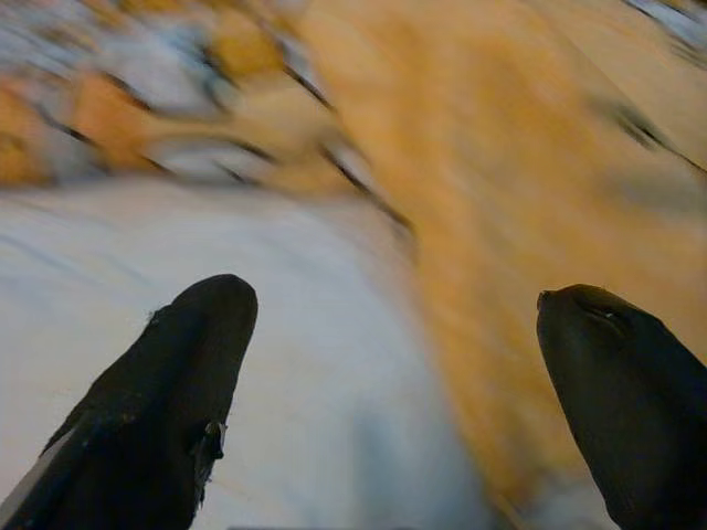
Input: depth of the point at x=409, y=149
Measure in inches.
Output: The point at x=409, y=149 sits about 11.1 inches away.
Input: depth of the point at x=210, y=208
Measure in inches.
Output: The point at x=210, y=208 sits about 13.8 inches away.
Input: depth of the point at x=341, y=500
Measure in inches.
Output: The point at x=341, y=500 sits about 9.5 inches away.
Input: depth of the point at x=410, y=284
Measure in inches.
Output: The point at x=410, y=284 sits about 11.9 inches away.
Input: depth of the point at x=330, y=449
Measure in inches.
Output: The point at x=330, y=449 sits about 9.8 inches away.
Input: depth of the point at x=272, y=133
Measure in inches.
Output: The point at x=272, y=133 sits about 12.7 inches away.
